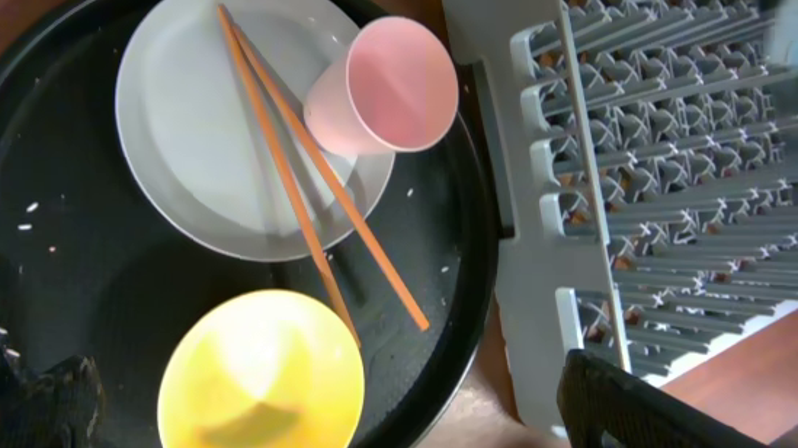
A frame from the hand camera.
Under 9.6 cm from my fingertips to the round black tray near column 58, row 282? Reply YES or NO.
NO.

Quick one: fingertip distance to the chopsticks near column 285, row 166 (centimetres)?
22.7 cm.

Would the gripper have to move left or right to meet the plate near column 186, row 137?
Left.

Along the line the hand is pointing, how far ahead of the fingertips does the plate near column 186, row 137 lie (centimetres)?
21.9 cm.

